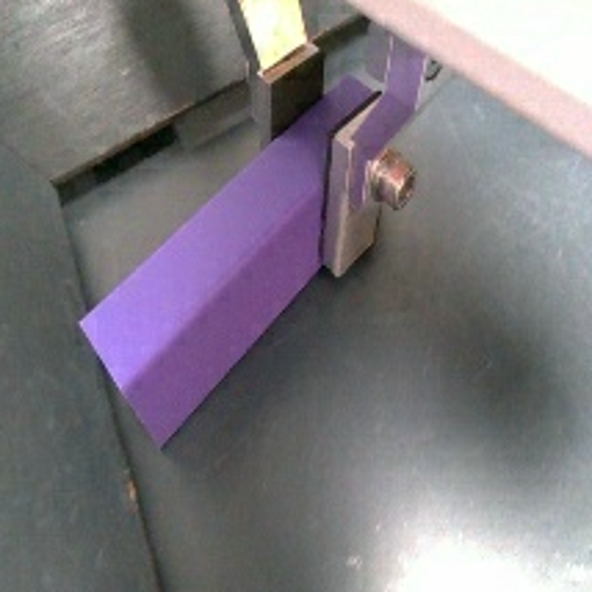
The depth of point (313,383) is 5 in.
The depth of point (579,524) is 4 in.
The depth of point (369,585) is 4 in.
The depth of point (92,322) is 5 in.
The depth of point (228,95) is 8 in.
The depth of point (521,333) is 5 in.
